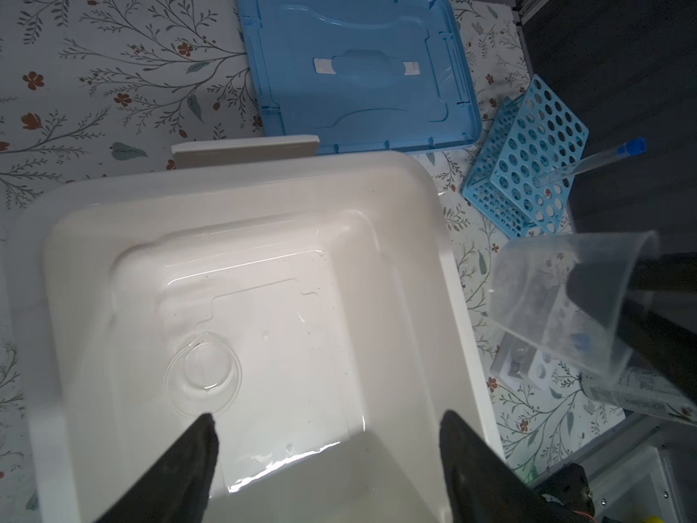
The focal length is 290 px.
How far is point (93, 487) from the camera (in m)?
0.132
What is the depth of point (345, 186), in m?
0.203
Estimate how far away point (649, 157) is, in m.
0.463
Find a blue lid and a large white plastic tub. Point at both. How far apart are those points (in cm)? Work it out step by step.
Blue lid: at (360, 69), depth: about 40.4 cm
Large white plastic tub: at (296, 258), depth: about 34.5 cm
Difference in the image plane: about 25.6 cm
Depth difference = 40.4 - 34.5 = 5.9 cm
Distance = sqrt(difference in the image plane^2 + depth difference^2) = sqrt(25.6^2 + 5.9^2) = 26.3 cm
